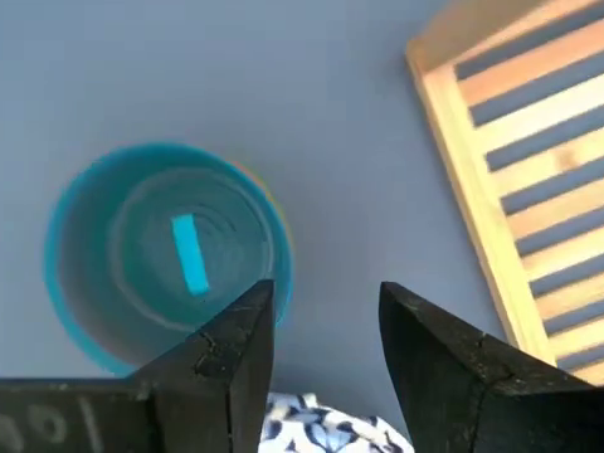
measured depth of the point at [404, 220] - 235 mm.
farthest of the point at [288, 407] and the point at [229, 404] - The point at [288, 407].
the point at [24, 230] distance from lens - 240 mm.
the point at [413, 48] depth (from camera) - 218 mm.
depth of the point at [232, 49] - 222 mm.
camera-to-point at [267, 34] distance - 220 mm.
